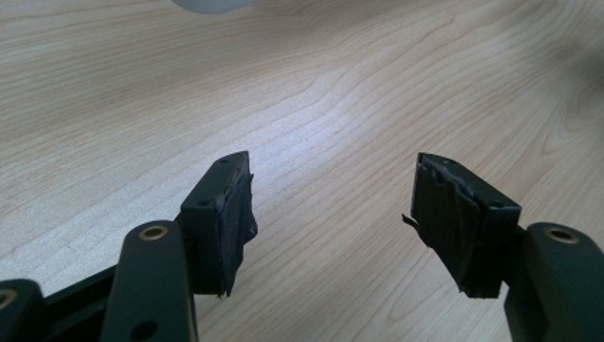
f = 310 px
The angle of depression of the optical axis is 63 deg.
